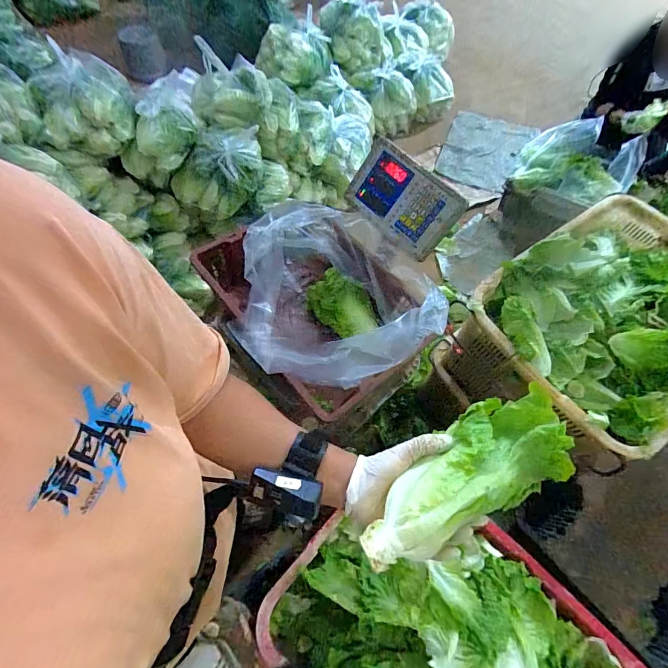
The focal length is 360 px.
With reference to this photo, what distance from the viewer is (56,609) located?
186mm

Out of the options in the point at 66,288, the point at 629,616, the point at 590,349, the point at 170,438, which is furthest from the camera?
the point at 629,616

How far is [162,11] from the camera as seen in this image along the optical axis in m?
2.06

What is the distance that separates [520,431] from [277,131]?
161.2 centimetres

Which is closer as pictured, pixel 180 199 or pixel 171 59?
pixel 180 199

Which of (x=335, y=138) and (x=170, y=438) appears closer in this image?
(x=170, y=438)

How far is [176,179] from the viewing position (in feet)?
4.33

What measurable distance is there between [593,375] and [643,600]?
0.79m

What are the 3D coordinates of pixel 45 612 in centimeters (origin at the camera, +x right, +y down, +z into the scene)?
(-14.5, 14.0, 18.2)

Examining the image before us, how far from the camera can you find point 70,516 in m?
0.19

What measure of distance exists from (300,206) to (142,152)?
882mm

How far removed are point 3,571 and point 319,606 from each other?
731 mm

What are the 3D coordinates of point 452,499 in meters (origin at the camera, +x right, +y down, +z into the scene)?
(0.104, 0.146, 0.318)

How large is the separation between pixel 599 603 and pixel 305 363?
1.13 metres

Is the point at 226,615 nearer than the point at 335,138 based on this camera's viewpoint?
Yes

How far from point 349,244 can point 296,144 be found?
3.555 ft

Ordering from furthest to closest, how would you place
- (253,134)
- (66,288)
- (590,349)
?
1. (253,134)
2. (590,349)
3. (66,288)

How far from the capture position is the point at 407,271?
74.4 cm

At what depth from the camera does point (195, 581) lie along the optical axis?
340 millimetres

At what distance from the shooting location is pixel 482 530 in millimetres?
762

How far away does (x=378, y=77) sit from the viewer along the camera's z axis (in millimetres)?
1953

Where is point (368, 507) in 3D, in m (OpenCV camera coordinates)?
(0.034, 0.173, 0.360)

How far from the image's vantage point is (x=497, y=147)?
2.14 meters
